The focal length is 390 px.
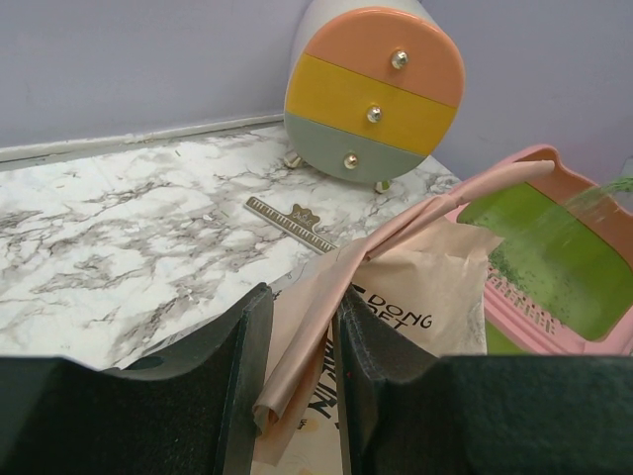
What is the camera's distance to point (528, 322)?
0.403 metres

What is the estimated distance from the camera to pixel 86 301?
352 mm

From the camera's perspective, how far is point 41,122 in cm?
44.9

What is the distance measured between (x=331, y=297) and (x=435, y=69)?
0.443m

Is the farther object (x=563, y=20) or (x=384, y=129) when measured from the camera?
(x=563, y=20)

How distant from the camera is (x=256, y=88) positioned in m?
0.633

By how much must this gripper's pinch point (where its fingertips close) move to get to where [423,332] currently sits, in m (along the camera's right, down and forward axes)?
(0.051, 0.019, 0.013)

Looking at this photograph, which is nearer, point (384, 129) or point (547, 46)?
point (384, 129)

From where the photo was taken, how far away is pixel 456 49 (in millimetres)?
465

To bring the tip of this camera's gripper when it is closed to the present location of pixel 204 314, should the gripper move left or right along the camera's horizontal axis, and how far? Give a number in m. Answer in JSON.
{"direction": "left", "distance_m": 0.108}

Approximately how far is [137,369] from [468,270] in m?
0.146

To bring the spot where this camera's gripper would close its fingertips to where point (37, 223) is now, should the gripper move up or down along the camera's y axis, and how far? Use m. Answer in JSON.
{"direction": "up", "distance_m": 0.038}

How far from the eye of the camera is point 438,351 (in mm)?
168

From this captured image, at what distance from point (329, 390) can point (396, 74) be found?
43.0cm

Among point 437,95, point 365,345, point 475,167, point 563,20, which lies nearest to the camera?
point 365,345

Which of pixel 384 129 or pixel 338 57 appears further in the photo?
pixel 384 129

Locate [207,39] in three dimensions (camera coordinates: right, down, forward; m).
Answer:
(-0.151, -0.272, 0.514)

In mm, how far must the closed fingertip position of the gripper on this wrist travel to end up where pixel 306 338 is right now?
30

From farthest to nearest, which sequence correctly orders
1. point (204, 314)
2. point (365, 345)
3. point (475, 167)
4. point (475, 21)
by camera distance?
point (475, 167)
point (475, 21)
point (204, 314)
point (365, 345)

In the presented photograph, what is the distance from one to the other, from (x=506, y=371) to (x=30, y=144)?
57.1 centimetres

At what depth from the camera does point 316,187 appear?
58.8cm

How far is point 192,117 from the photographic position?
58.9cm

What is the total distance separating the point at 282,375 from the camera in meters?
0.116

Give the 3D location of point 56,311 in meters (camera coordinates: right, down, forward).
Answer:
(-0.232, 0.060, 0.338)

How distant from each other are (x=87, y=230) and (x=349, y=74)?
1.151 feet

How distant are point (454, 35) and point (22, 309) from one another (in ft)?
2.546

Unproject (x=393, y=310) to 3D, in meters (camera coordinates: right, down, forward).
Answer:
(0.029, 0.027, 0.157)
